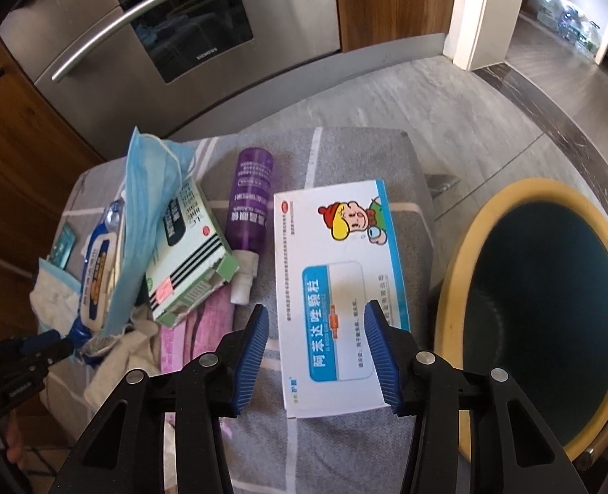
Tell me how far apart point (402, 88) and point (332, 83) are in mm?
185

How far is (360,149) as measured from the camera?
8.54 inches

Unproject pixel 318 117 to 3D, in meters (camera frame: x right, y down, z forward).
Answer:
(0.032, -0.300, 0.549)

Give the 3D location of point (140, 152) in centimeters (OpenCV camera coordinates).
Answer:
(-11.8, -6.7, 15.0)

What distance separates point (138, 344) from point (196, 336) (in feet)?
0.273

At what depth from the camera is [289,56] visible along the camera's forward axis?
45.0 centimetres

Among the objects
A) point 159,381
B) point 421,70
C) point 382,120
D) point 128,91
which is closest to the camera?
point 159,381

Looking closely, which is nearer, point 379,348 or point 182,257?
point 379,348

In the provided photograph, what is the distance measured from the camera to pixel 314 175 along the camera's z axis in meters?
0.215

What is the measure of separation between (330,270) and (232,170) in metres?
0.143

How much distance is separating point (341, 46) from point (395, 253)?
581 millimetres

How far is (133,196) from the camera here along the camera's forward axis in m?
0.147

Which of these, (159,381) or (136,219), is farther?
(136,219)

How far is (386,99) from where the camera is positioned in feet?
1.785

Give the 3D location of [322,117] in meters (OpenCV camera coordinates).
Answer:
(0.041, -0.302, 0.548)

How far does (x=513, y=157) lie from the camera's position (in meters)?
0.435

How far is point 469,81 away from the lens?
21.42 inches

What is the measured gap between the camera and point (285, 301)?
15.6 centimetres

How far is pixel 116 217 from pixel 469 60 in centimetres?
95.1

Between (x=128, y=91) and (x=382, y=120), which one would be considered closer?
(x=128, y=91)

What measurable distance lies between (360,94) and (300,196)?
53.5 cm

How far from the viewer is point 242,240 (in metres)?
0.180

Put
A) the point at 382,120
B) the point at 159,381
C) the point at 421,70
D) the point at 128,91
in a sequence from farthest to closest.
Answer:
the point at 421,70
the point at 382,120
the point at 128,91
the point at 159,381
